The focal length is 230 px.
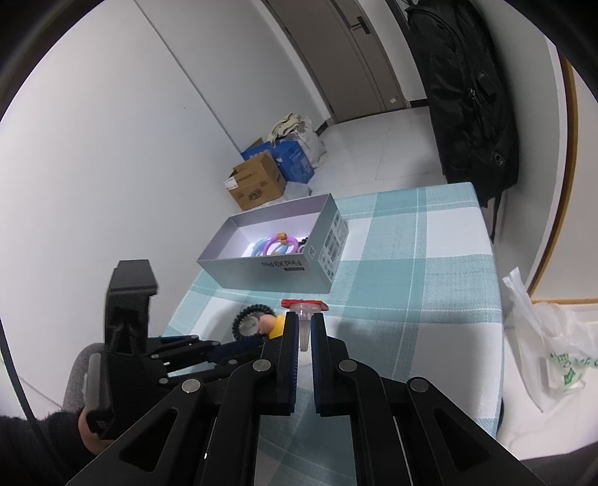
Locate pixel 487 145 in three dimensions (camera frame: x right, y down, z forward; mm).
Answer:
(306, -190, 258)

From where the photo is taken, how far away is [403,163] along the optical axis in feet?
3.680

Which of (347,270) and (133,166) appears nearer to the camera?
(347,270)

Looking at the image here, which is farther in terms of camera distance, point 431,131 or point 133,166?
point 431,131

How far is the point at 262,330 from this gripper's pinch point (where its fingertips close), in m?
0.105

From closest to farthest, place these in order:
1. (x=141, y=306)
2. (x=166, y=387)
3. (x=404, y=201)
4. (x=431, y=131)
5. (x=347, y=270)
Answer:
(x=141, y=306) < (x=166, y=387) < (x=347, y=270) < (x=404, y=201) < (x=431, y=131)

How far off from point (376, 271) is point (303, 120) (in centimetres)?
149.4

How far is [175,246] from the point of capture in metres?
0.998

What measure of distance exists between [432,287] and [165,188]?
3.765ft

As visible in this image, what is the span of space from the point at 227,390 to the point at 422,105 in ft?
8.322

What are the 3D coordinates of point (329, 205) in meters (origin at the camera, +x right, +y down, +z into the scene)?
(0.027, -0.060, 0.251)

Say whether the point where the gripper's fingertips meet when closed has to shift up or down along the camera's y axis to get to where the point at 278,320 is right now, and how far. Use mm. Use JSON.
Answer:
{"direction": "down", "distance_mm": 22}

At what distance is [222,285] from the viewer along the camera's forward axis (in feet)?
1.066

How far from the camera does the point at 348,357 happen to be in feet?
0.275

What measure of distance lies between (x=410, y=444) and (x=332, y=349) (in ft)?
0.165

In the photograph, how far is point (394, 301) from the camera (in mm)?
195

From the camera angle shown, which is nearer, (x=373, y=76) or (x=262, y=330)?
(x=262, y=330)

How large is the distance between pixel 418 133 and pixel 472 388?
5.570ft

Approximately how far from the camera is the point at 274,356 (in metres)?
0.085

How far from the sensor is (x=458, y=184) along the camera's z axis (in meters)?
0.248

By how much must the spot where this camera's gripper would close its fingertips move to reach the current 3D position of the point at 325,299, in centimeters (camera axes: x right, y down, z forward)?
(2.0, 0.5, 10.6)

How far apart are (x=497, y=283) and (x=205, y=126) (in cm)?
141.9

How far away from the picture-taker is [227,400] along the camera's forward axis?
0.187 feet

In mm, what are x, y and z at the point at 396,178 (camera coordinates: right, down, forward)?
(464, -410, 1056)

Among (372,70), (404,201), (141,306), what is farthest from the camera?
(372,70)

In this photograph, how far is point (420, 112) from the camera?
1.589m

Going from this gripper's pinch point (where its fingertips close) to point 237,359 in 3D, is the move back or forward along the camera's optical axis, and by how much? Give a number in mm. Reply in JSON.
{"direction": "forward", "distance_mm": 50}
